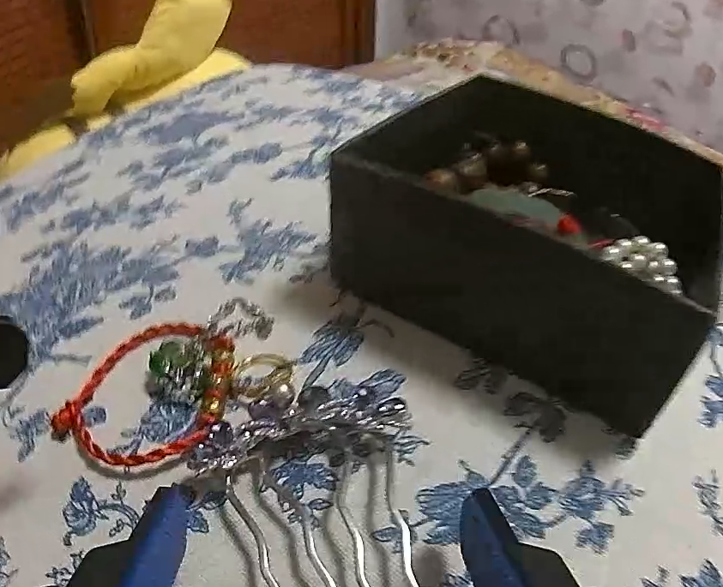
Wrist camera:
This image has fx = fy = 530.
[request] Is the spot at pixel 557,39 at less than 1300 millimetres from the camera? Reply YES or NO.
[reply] NO
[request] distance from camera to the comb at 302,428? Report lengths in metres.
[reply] 0.141 metres
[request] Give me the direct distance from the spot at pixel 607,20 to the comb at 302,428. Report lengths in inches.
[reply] 81.6 inches
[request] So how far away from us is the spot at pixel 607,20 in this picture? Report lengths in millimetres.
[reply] 1636 millimetres
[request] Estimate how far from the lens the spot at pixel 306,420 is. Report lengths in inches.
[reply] 5.6 inches
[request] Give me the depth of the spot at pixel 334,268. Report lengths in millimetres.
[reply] 197 millimetres
